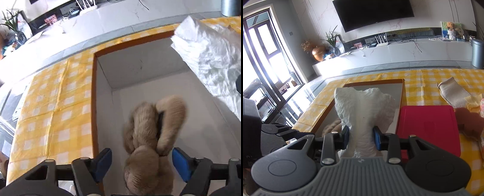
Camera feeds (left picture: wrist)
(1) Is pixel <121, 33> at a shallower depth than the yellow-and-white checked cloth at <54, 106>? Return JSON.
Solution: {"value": false}
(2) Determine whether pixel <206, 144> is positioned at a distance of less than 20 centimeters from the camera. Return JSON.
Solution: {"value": false}
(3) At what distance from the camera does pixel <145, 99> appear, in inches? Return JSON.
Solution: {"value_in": 13.8}
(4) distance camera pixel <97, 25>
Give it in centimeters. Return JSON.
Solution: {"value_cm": 163.7}
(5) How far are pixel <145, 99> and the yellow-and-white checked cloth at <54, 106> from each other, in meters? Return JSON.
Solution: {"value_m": 0.263}
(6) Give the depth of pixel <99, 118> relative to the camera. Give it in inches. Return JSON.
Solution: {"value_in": 9.3}
